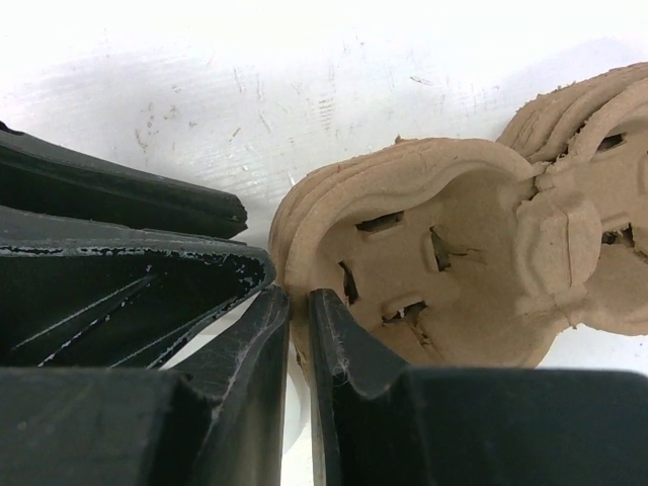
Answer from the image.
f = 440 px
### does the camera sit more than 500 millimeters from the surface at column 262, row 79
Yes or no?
no

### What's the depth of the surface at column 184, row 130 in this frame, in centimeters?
About 24.1 centimeters.

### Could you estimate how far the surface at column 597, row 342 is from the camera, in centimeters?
Roughly 26.5 centimeters.

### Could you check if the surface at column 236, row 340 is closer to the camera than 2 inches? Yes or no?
no

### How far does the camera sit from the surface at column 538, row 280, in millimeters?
Depth: 177 millimeters.

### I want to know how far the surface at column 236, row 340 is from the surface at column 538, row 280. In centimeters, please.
Roughly 13.3 centimeters.

